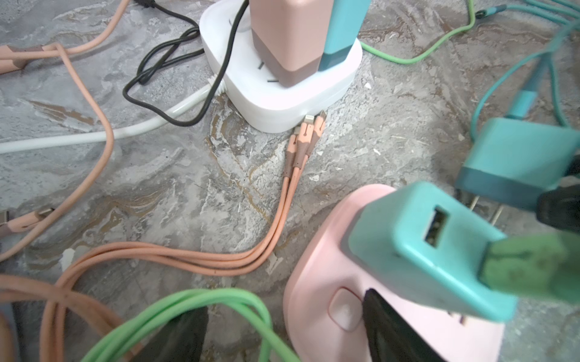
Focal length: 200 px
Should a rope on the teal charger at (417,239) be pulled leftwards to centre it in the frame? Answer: Yes.
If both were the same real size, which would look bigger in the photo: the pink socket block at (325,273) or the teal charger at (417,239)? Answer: The teal charger.
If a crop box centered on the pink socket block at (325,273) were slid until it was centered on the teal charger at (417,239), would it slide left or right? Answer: Right.
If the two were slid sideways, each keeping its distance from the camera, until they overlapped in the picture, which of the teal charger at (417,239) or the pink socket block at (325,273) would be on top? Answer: The teal charger.
